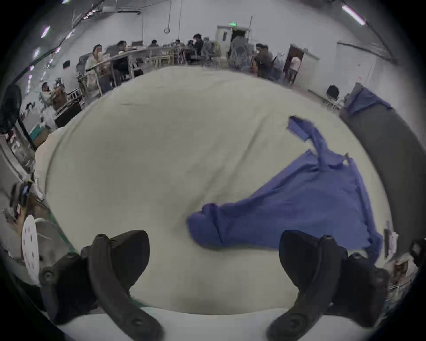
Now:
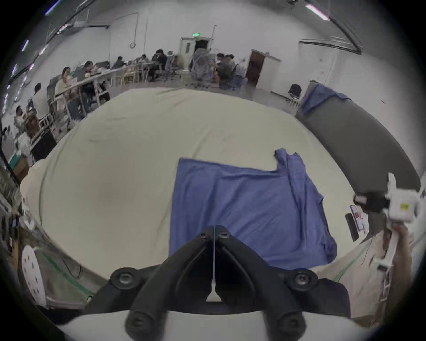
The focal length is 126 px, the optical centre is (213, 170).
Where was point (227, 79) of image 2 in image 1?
[265, 70]
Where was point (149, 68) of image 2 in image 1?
[184, 52]
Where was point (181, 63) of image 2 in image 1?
[217, 51]
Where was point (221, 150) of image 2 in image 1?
[285, 132]
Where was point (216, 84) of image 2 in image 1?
[254, 74]
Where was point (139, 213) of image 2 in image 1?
[187, 192]
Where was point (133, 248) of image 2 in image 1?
[172, 246]
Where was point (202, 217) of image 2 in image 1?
[277, 207]
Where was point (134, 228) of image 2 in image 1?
[177, 215]
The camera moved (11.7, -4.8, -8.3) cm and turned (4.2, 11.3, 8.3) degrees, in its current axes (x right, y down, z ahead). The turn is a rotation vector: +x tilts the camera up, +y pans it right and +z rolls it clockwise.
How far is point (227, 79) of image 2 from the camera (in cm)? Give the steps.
In image 1: (265, 70)
Lens distortion: too large to triangulate
Depth ≈ 348.0 cm
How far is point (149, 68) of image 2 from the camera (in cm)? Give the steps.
In image 1: (184, 52)
Lens distortion: too large to triangulate
Depth ≈ 316.2 cm
